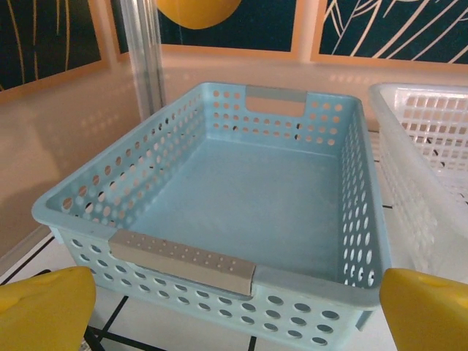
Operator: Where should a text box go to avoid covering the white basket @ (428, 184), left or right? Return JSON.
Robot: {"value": "left"}
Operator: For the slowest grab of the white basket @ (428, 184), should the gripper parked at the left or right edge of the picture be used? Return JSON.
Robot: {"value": "left"}
